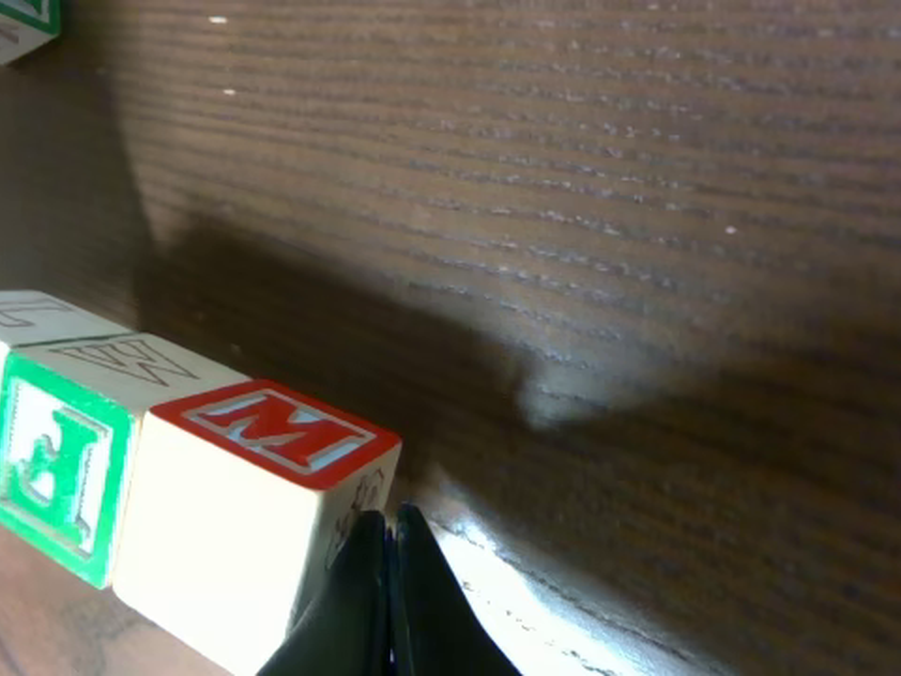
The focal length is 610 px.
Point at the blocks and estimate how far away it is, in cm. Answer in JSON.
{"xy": [143, 470], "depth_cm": 9.1}
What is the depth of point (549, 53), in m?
0.100
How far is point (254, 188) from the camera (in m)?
0.134
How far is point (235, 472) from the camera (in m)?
0.084
